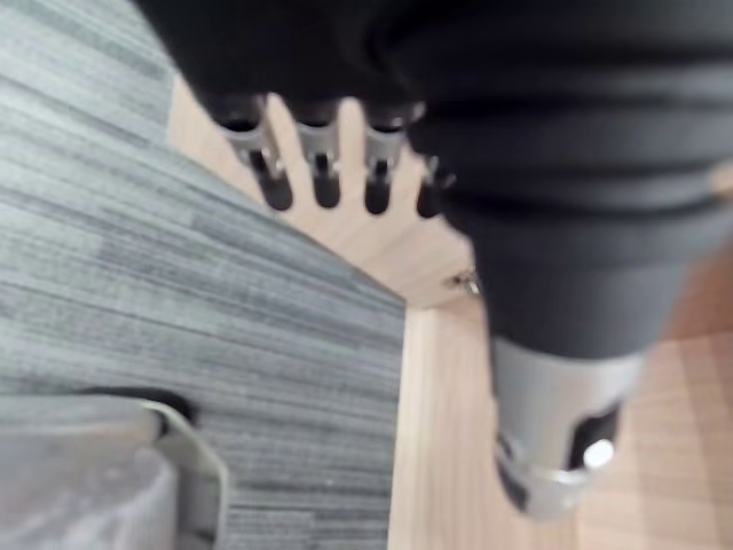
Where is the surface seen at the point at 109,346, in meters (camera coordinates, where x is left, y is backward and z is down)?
(0.290, -0.379, 0.070)

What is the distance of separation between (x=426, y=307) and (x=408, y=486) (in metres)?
0.261

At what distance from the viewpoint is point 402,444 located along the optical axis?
0.521 m

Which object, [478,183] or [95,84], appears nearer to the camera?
[478,183]

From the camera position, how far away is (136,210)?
43.5 centimetres

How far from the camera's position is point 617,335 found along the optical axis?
4.3 cm

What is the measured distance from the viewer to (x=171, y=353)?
1.337ft

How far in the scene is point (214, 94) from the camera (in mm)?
73

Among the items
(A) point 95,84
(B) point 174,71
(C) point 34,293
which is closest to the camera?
(C) point 34,293

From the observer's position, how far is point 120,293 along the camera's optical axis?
40.0 cm

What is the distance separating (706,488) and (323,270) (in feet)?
2.044

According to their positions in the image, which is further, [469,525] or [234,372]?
[469,525]

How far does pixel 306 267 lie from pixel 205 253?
0.141 meters

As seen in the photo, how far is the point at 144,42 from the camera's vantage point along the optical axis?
0.509 meters

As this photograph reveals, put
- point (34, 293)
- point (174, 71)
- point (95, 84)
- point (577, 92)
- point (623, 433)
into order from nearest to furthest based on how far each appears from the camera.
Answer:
point (577, 92)
point (34, 293)
point (95, 84)
point (174, 71)
point (623, 433)

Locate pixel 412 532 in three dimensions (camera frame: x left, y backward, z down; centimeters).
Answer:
(-4.8, -45.8, 32.9)

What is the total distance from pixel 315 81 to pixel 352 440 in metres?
0.506

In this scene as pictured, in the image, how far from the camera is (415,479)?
482mm

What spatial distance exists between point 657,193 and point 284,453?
0.485 m

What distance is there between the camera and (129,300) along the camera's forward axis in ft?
1.318

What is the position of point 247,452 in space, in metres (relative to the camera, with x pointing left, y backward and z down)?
(0.155, -0.420, 0.204)

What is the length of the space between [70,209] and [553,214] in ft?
1.702

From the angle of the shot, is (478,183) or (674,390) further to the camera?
(674,390)
